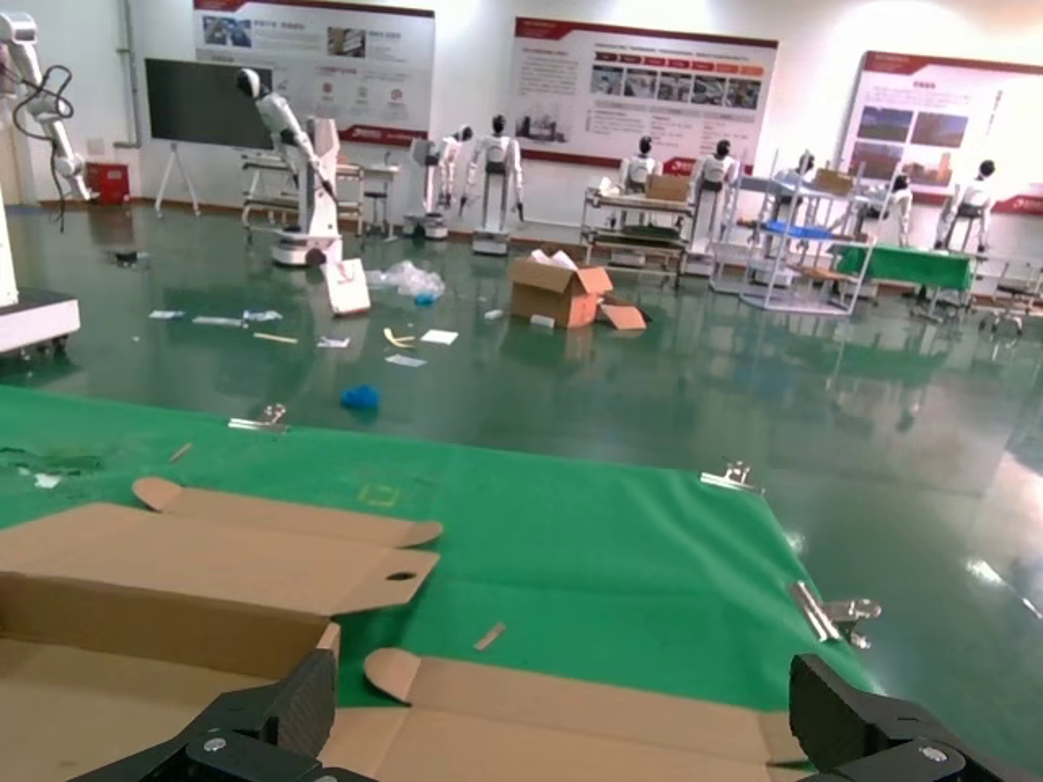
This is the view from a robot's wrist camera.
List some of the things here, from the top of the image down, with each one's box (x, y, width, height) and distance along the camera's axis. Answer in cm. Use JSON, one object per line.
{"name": "white humanoid robot", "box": [0, 11, 91, 343], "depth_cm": 256.8}
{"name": "black display screen", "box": [145, 59, 127, 89], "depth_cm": 661.2}
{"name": "white humanoid robot", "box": [236, 68, 106, 199], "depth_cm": 502.1}
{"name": "white humanoid robot", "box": [460, 116, 65, 140], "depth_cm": 663.2}
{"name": "white humanoid robot", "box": [404, 125, 69, 114], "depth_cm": 700.7}
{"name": "white humanoid robot", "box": [689, 140, 51, 114], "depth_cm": 625.5}
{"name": "white humanoid robot", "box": [935, 160, 61, 94], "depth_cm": 596.4}
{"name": "red box", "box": [85, 163, 44, 42], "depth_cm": 668.6}
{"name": "green covered table", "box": [836, 244, 139, 48], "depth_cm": 551.4}
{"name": "open cardboard box", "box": [508, 253, 136, 78], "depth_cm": 422.4}
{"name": "clear plastic bag", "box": [365, 261, 80, 39], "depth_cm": 488.9}
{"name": "green covered table", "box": [0, 388, 865, 321], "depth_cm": 58.4}
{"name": "open cardboard box", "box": [0, 477, 442, 305], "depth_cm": 43.1}
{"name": "open cardboard box", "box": [321, 648, 486, 134], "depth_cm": 40.7}

